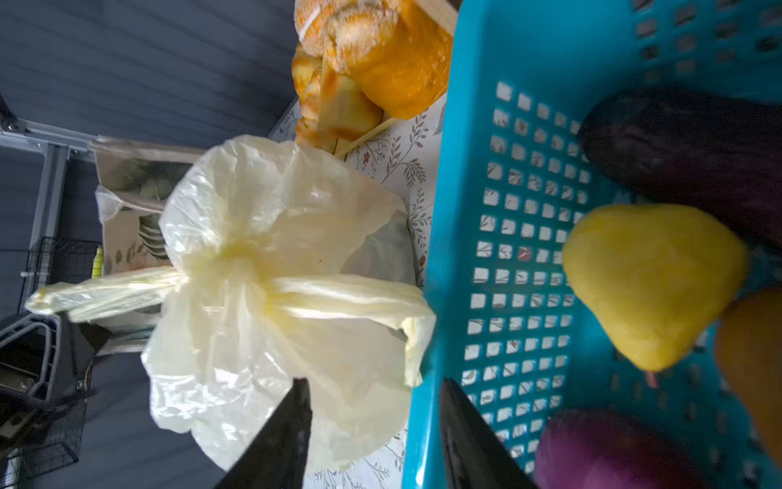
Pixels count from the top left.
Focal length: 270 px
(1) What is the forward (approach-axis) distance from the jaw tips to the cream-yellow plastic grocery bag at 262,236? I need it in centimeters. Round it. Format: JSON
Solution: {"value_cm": 9}
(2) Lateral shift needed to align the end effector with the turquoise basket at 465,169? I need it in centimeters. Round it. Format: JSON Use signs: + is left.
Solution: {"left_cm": -4}
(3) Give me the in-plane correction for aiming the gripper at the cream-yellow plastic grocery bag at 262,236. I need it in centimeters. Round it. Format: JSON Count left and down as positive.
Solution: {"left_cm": 7, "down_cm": -1}
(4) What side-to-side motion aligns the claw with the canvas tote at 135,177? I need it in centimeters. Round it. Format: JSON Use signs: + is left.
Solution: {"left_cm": 27}
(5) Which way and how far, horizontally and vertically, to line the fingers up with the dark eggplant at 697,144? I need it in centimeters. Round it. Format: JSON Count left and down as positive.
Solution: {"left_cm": -12, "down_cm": -7}
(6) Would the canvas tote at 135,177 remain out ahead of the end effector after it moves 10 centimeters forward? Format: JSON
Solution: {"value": true}
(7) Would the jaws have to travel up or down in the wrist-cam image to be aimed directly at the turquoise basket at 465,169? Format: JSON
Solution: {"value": "up"}
